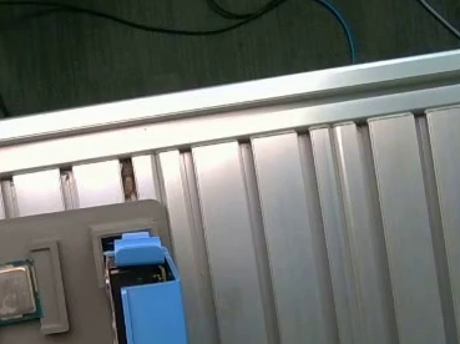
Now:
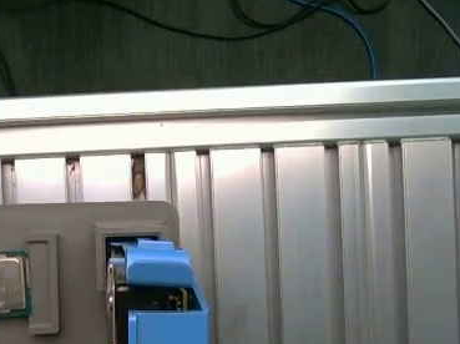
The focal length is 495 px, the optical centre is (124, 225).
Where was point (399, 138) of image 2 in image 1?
[365, 118]
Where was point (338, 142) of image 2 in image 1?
[309, 128]
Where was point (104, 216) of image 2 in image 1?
[98, 219]
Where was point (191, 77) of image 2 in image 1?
[174, 74]
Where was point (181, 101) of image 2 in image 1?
[160, 106]
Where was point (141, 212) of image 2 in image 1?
[132, 212]
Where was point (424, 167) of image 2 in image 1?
[391, 143]
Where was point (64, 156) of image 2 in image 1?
[57, 167]
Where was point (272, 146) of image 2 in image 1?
[248, 138]
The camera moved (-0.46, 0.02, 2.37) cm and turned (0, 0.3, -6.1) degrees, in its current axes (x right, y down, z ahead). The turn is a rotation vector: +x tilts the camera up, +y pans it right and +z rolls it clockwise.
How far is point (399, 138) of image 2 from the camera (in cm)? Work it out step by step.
In image 1: (365, 118)
Lens distortion: small
With the camera's turn undone = (365, 118) rotated by (0, -0.3, 6.1) degrees = (372, 144)
Disparity in x = 372 - 399 = -27 px
Pixels from centre = 372 - 124 = 248 px
Depth = (focal length * move right - pixels from centre * move ahead) / disparity = (495 * (-0.46) - 248 * 2.37) / (-27) = (-227.7 - 587.76) / (-27) = -815.46 / (-27) = 30.2 cm
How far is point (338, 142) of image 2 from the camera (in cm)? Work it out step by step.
In image 1: (309, 128)
Lens distortion: small
With the camera's turn undone = (309, 128) rotated by (0, -0.3, 6.1) degrees = (315, 148)
Disparity in x = 315 - 338 = -23 px
Pixels from centre = 315 - 124 = 191 px
Depth = (focal length * move right - pixels from centre * move ahead) / disparity = (495 * (-0.46) - 191 * 2.37) / (-23) = (-227.7 - 452.67) / (-23) = -680.37 / (-23) = 29.6 cm
